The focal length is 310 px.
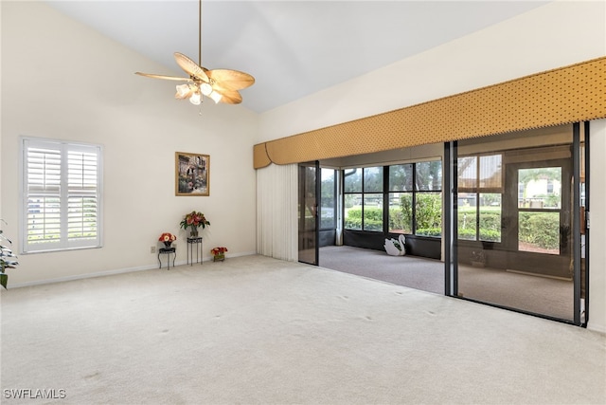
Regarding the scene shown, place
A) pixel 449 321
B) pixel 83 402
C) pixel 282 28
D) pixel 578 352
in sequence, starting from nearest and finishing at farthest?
pixel 83 402 → pixel 578 352 → pixel 449 321 → pixel 282 28

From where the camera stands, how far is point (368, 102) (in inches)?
193

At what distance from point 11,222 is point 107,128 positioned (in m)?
1.97

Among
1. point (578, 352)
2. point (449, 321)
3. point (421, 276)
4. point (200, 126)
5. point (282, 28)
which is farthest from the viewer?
point (200, 126)

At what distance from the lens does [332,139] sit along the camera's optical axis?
215 inches

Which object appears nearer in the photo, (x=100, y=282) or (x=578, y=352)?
(x=578, y=352)

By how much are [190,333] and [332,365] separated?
4.82 ft

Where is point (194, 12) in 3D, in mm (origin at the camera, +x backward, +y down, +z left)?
(-4387, -2721, 1558)

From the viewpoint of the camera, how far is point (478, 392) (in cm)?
209

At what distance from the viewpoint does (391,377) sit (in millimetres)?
2254

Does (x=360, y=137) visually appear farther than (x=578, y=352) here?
Yes

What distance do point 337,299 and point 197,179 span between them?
12.9 feet

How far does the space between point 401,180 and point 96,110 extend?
22.2 ft

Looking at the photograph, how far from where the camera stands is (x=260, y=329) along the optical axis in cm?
309

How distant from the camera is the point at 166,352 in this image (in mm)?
2629

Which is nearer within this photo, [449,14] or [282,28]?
[449,14]

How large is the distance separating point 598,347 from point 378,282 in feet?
8.62

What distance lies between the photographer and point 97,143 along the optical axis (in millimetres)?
5191

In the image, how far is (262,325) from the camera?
3184 millimetres

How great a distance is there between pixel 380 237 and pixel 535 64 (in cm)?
553

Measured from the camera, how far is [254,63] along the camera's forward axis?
5.36m

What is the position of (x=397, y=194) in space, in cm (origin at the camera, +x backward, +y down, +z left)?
(-805, -20, -248)

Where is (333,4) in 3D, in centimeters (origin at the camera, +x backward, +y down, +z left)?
(-379, -246, -38)
